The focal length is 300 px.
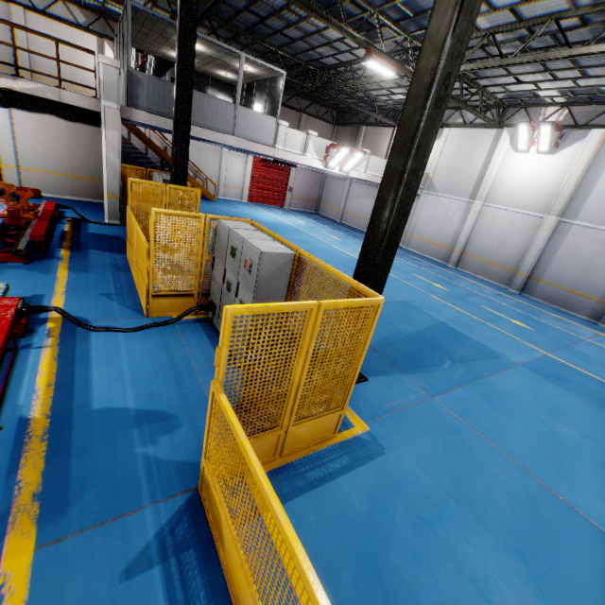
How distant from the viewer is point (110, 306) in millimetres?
6375

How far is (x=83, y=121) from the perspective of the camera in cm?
1313

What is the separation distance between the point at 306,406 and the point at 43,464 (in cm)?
291

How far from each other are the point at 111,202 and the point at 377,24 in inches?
468

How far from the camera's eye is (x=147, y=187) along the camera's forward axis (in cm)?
874

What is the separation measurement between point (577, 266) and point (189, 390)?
18.1 meters

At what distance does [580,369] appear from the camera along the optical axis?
8.82m

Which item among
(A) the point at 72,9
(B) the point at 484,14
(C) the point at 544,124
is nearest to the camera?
(B) the point at 484,14

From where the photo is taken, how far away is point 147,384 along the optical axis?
15.1ft

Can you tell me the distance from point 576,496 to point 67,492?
6.59 meters

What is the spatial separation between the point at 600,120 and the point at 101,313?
2082cm

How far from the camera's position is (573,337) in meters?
11.4

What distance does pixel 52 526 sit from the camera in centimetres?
278

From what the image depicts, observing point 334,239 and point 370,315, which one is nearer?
point 370,315

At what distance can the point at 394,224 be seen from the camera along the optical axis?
184 inches

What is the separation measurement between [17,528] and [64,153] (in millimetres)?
15710

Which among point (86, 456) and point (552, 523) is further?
point (552, 523)

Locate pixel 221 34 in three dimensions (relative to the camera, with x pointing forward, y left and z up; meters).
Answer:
(16.34, 4.37, 14.48)

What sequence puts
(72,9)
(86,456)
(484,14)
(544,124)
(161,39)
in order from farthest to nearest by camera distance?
(72,9) → (544,124) → (161,39) → (484,14) → (86,456)

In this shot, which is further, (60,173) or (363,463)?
(60,173)

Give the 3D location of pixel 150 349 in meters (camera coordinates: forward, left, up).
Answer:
(5.39, 2.70, -0.83)

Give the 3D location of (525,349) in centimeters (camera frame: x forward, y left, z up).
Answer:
(929, -684, -144)

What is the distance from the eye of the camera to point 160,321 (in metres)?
6.11
